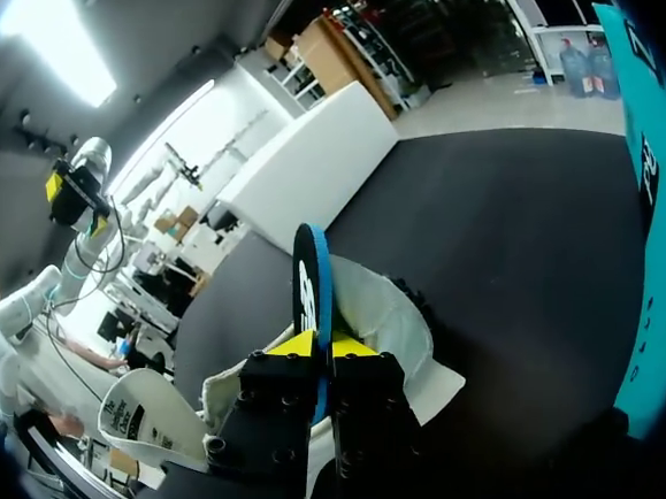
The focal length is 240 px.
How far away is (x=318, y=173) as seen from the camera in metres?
0.355

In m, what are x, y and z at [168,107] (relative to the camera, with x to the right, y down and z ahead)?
(-3.151, -2.733, 3.304)

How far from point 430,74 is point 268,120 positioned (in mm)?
3275

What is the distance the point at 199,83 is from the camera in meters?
3.456

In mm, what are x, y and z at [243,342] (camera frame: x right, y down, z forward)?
(-135, 141, 334)

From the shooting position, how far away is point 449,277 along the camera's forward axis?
0.192m

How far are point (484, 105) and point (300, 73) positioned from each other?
12.103ft

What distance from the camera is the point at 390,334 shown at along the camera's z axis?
0.108 m

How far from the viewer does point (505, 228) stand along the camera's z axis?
178 mm

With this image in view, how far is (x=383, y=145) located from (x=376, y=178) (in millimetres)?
78

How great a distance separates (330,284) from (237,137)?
4178mm

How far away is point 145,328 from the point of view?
1873 millimetres

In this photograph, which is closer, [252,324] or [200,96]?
[252,324]

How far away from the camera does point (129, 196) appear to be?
107.5 centimetres

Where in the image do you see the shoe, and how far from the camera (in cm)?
(397, 313), 11.0 cm

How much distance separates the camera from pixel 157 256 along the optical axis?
3596 millimetres

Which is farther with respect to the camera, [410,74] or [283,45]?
[283,45]

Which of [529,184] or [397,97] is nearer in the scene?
[529,184]

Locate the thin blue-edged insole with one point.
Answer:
[313,284]
